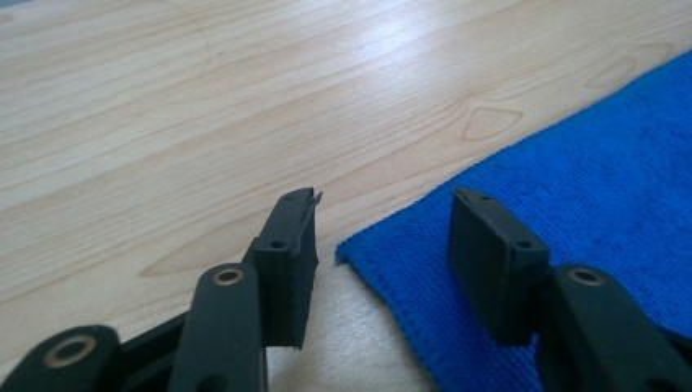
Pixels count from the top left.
the spot at pixel (271, 255) to the cloth at (589, 164) dist:
11.5 centimetres
the spot at pixel (462, 185)–the spot at pixel (412, 41) distance:
9.5 centimetres
depth reading for the spot at pixel (412, 41):
17.5 centimetres
nearer item, the cloth at (589, 164) vs the spot at pixel (242, 340):
the spot at pixel (242, 340)
the spot at pixel (462, 185) or the spot at pixel (263, 57) farther away:
the spot at pixel (263, 57)
the spot at pixel (157, 124) z distance from camera:
14.6 centimetres
